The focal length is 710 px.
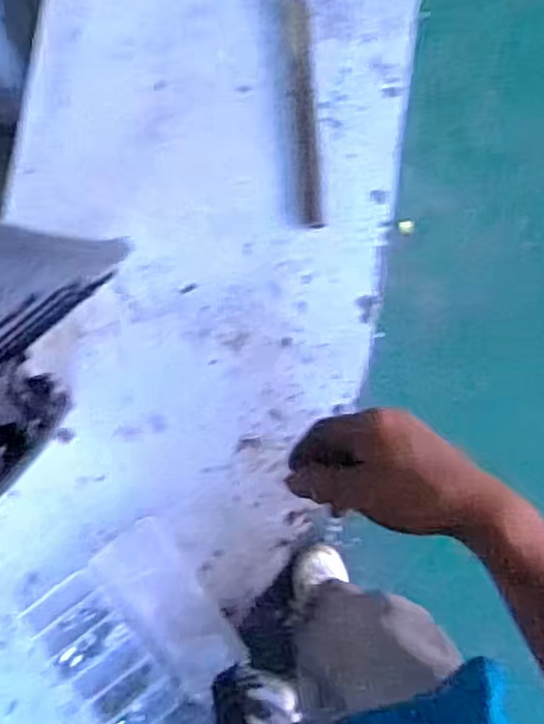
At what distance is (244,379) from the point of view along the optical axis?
0.907 meters

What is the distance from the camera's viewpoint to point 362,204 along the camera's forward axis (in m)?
0.962

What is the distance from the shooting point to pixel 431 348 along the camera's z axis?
1.322 metres

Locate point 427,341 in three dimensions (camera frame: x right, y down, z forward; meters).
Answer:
(0.286, -0.037, 1.347)

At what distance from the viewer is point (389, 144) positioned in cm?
98.0

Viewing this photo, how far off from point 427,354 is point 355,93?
514 mm

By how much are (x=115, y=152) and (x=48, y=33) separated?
0.190m

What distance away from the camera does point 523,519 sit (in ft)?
1.349

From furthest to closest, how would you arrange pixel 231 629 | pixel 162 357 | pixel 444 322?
pixel 444 322
pixel 162 357
pixel 231 629

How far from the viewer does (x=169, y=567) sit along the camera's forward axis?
0.843 meters

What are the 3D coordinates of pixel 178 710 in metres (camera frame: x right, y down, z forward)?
(-0.109, 0.409, 0.804)

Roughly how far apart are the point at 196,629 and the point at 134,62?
0.740 metres

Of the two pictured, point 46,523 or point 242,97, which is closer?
point 46,523

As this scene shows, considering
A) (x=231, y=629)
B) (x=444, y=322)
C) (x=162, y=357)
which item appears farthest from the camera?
(x=444, y=322)

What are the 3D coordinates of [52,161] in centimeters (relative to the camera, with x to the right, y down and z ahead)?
(-29.1, -26.5, 93.7)

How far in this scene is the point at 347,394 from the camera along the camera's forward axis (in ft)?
2.993

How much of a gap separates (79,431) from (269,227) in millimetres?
363

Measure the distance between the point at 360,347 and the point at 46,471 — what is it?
42.9 centimetres

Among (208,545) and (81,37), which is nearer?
(208,545)

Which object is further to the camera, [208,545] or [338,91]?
[338,91]

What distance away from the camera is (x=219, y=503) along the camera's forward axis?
0.867 meters

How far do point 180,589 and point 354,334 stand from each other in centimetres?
39.0

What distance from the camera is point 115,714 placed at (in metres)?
0.803
